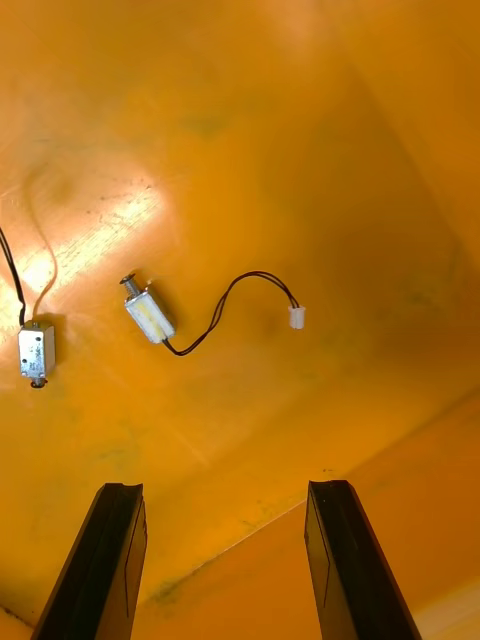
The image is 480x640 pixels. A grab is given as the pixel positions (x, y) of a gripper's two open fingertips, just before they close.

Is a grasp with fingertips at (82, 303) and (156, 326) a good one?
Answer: No

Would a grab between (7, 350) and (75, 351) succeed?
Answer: Yes

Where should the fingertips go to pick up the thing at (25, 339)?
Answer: [[0, 349], [81, 355]]

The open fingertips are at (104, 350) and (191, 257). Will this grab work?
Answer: Yes

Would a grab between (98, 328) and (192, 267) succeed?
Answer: Yes

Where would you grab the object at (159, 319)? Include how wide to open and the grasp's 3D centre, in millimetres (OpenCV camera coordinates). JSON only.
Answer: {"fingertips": [[121, 333], [188, 290]], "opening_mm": 34, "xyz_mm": [-31, 1, 161]}

